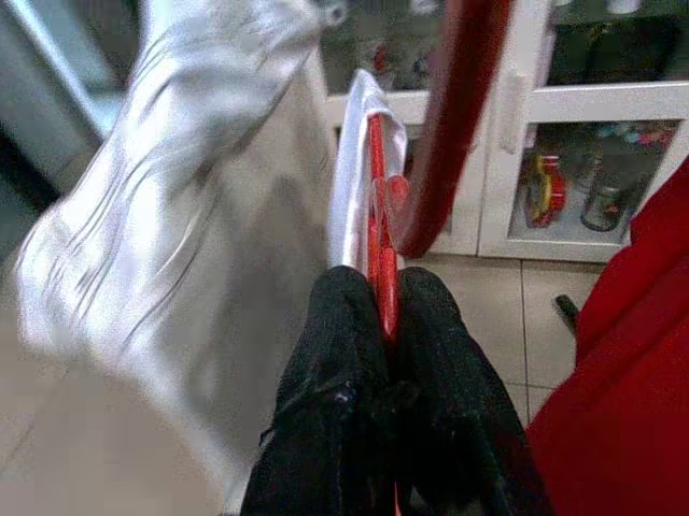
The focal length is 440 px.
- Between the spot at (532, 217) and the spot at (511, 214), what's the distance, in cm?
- Around 5.1 cm.
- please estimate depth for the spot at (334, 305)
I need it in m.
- Around 0.078 m.
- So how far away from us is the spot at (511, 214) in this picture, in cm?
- Around 95.7 cm.
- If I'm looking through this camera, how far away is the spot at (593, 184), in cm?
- Around 88.0 cm.
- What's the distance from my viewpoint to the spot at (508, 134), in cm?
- Around 81.7 cm.
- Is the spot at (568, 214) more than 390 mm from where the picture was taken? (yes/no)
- Yes.
